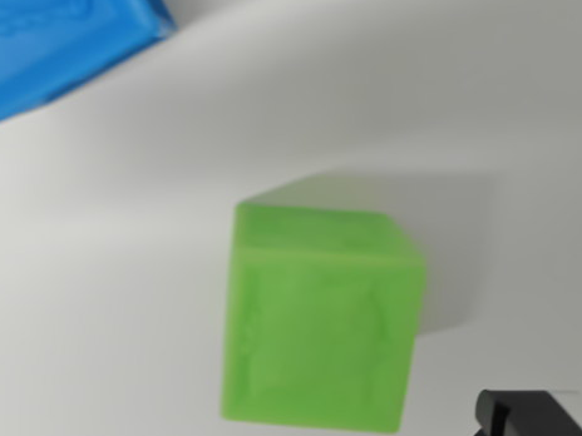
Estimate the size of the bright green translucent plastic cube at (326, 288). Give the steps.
Actual span ≈ 7.0 cm
Opposite edges: (316, 426), (333, 211)
Apparent span = sqrt((333 - 316)^2 + (426 - 211)^2) = 216 px
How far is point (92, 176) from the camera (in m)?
0.222
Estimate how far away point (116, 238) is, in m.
0.229
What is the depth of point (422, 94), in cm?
21.4
